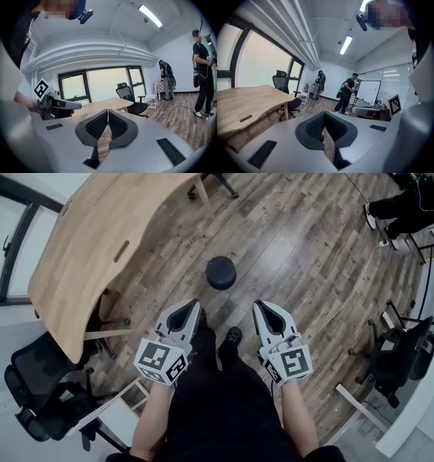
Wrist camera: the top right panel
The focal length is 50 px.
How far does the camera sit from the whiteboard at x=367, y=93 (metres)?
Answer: ~1.752 metres
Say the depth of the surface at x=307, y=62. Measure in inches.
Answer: ~93.4 inches
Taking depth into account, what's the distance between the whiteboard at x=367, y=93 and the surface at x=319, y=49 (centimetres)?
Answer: ~391.5 centimetres
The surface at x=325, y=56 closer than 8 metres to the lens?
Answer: yes
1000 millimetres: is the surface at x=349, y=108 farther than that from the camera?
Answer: yes
